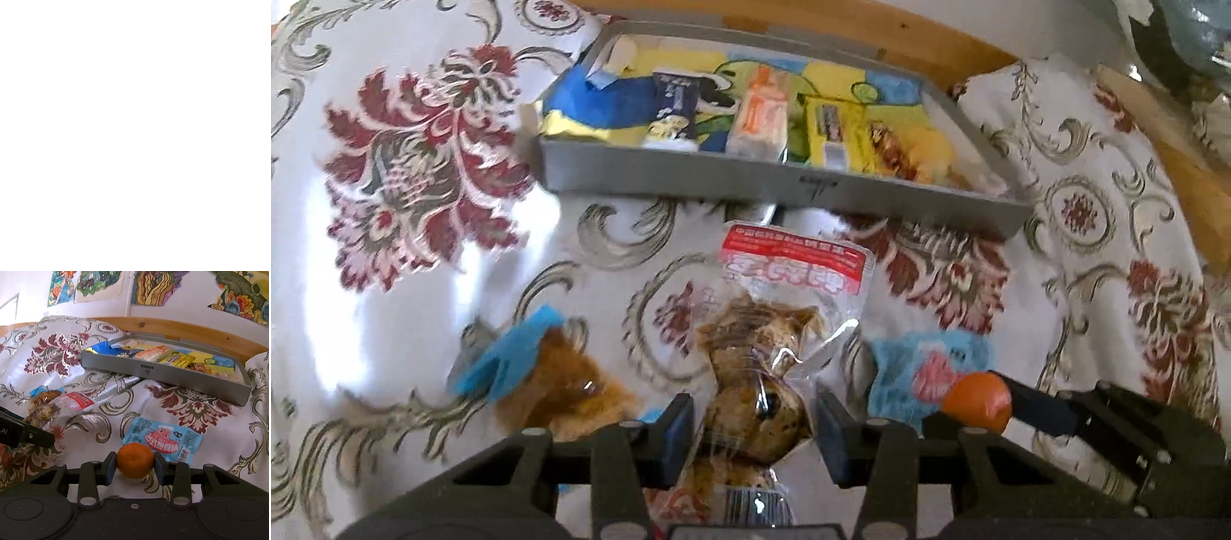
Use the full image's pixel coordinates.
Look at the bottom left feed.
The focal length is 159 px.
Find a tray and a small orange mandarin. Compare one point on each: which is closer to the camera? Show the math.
Tray: pixel (165, 373), depth ≈ 25.6 cm
Small orange mandarin: pixel (135, 460), depth ≈ 12.2 cm
Depths: 12.2 < 25.6
Closer to the camera: small orange mandarin
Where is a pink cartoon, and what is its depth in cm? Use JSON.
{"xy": [163, 439], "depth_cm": 18.7}
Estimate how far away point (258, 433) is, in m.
0.16
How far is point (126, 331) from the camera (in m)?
0.49
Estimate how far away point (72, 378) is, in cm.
32.3
